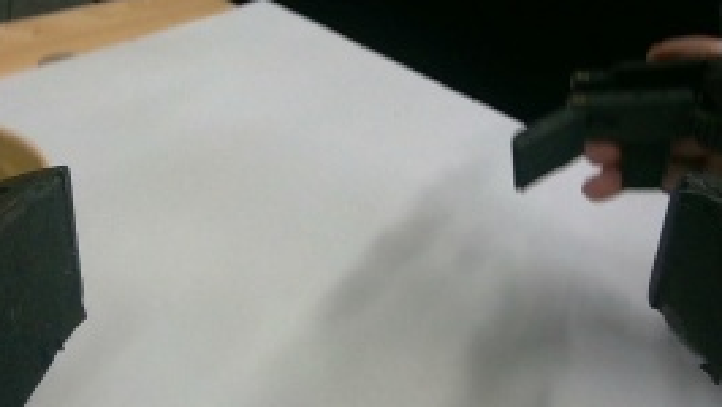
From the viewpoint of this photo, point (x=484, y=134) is fifty-three centimetres away.
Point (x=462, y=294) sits thirty-six centimetres from the camera.
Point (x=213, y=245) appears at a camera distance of thirty-two centimetres.
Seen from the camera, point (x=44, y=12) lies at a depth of one hundred sixty-nine centimetres.
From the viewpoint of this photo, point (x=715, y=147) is twenty-five centimetres away.
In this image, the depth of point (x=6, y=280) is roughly seven centimetres.
